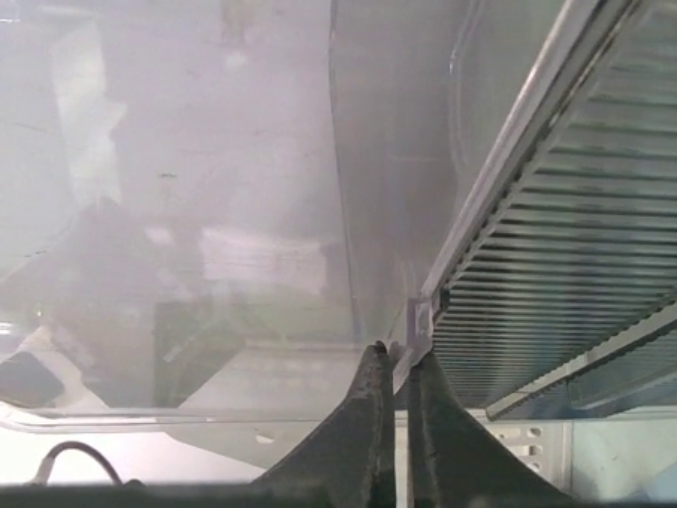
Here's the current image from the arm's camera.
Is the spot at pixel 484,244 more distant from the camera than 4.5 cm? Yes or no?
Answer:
yes
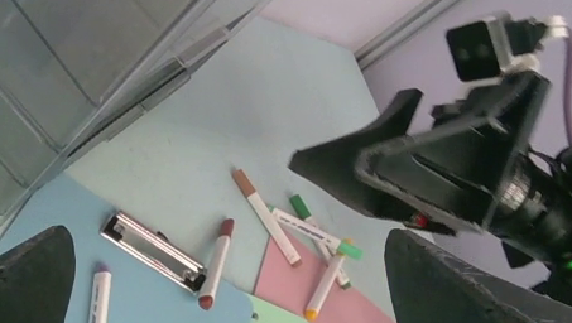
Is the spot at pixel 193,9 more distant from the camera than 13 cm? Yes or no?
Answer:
yes
